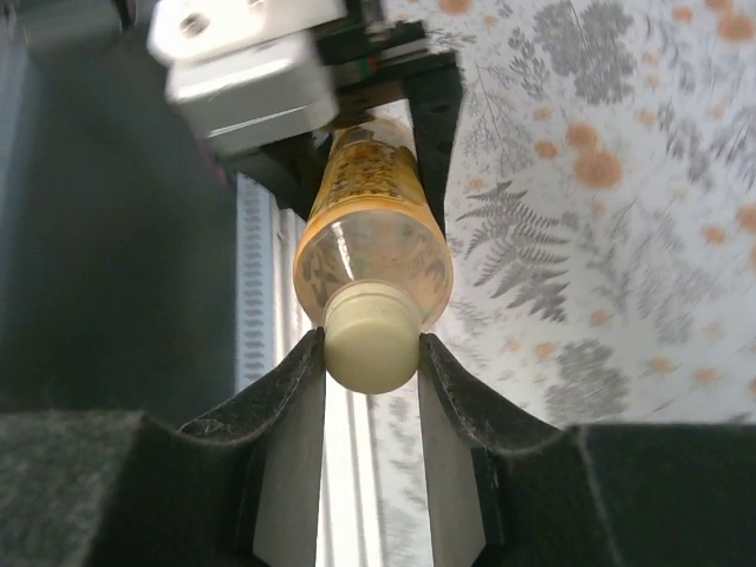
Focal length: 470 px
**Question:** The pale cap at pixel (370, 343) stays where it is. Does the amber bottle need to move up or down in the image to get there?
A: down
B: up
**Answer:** A

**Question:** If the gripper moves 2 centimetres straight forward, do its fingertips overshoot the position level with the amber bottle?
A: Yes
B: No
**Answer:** B

